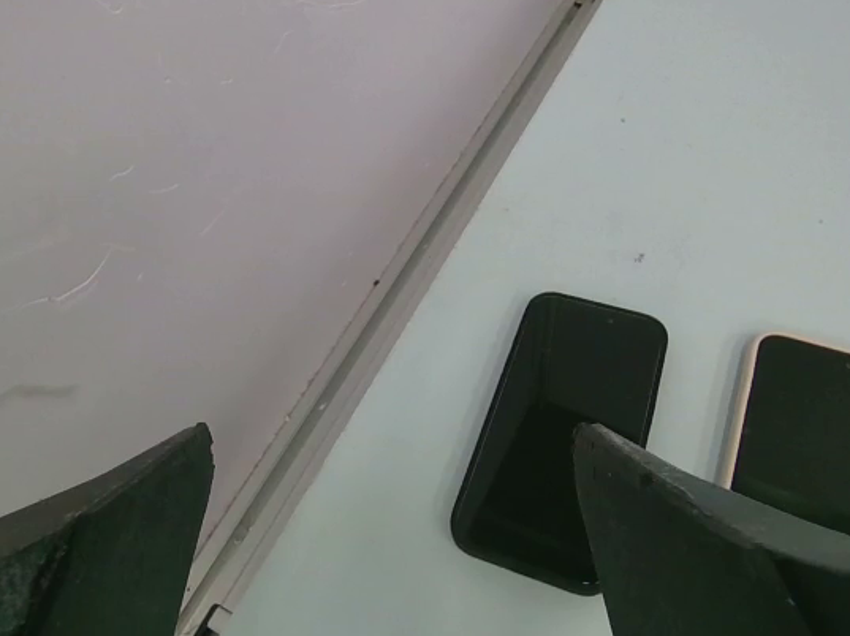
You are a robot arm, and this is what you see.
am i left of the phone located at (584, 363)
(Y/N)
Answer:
Y
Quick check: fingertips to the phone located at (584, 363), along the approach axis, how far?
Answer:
About 11.9 cm, forward only.
